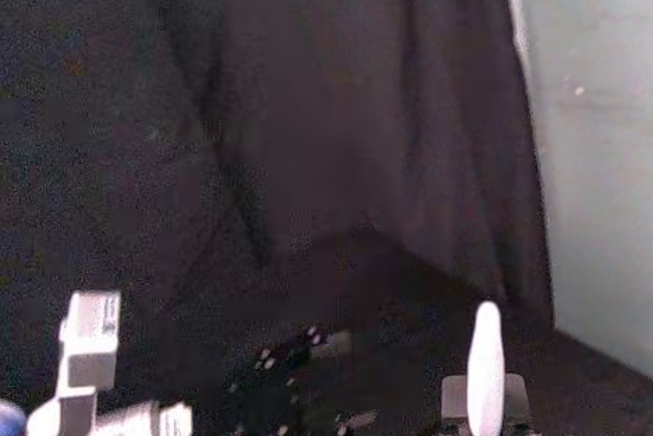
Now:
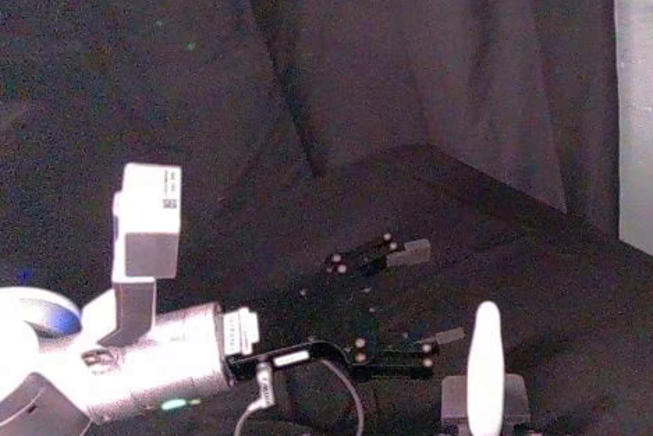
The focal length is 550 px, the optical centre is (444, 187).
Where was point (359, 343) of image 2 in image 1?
[282, 430]
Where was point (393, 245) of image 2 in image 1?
[316, 339]
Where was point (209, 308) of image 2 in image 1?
[146, 408]
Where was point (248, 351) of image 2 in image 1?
out of view
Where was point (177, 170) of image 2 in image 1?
[116, 297]
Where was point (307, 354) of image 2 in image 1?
out of view
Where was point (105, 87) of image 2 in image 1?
[57, 190]
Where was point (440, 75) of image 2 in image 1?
[377, 164]
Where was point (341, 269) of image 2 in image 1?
[269, 364]
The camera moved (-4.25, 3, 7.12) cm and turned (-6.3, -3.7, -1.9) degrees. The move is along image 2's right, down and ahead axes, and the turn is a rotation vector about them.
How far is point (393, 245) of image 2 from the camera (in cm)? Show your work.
In image 1: (316, 339)
Lens distortion: small
With the camera's turn undone = (316, 339) rotated by (6.3, 3.7, 1.9) degrees = (352, 271)
Parallax in x = 352 - 393 = -41 px
Pixels from centre = 352 - 444 = -92 px
Depth = (focal length × move right - pixels from centre × move ahead) / parallax = (550 × (-4.25) - (-92) × 7.12) / (-41) = (-2337.5 - (-655.04)) / (-41) = -1682.46 / (-41) = 41.0 cm
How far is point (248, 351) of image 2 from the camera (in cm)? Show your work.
In image 1: out of view, so can't triangulate
Depth ≈ 34.6 cm
